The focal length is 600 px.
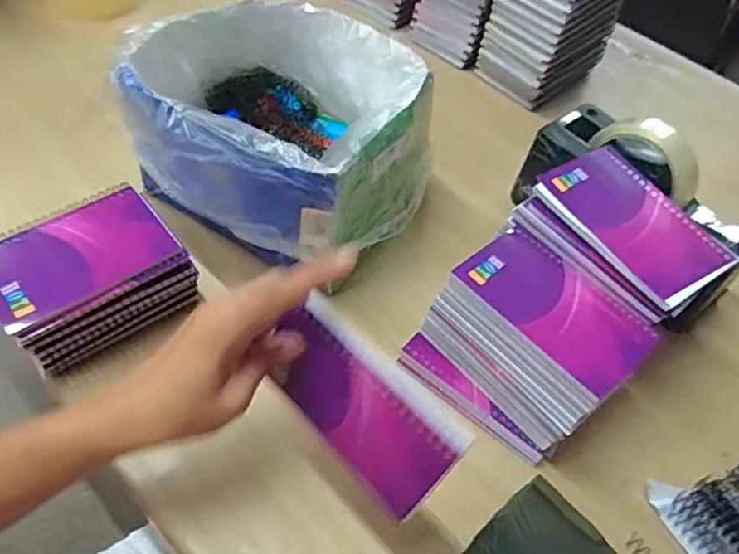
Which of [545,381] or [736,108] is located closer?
[545,381]

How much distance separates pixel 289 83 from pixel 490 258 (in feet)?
0.972

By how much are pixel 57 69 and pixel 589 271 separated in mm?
632

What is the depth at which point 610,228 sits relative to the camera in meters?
0.462

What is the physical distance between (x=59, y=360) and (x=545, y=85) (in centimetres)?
58.2

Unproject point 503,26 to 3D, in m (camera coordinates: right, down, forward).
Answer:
(0.149, -0.283, 0.692)

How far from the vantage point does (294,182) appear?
1.381 ft

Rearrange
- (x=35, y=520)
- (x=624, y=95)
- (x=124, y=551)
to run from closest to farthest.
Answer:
(x=124, y=551), (x=624, y=95), (x=35, y=520)

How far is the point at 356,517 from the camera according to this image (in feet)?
1.385

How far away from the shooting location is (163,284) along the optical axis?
0.448 m

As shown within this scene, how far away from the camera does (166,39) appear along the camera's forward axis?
51.7 cm

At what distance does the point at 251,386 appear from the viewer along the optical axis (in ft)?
1.102

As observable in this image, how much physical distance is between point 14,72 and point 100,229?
1.295ft

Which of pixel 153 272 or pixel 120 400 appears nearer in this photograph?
pixel 120 400

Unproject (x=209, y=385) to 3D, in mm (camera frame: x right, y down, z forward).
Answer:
(-86, 58, 319)

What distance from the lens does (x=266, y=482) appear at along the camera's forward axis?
1.404 ft

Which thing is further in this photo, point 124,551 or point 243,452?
point 124,551

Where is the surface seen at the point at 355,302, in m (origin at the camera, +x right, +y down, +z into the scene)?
(-0.013, 0.023, 0.538)

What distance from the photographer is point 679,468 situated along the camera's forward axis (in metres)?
0.478

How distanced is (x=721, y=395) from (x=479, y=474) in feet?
0.757

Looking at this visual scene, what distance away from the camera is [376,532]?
0.419 meters

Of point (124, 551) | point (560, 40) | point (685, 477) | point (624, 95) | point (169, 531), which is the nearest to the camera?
point (169, 531)

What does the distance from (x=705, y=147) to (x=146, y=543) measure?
0.760 metres
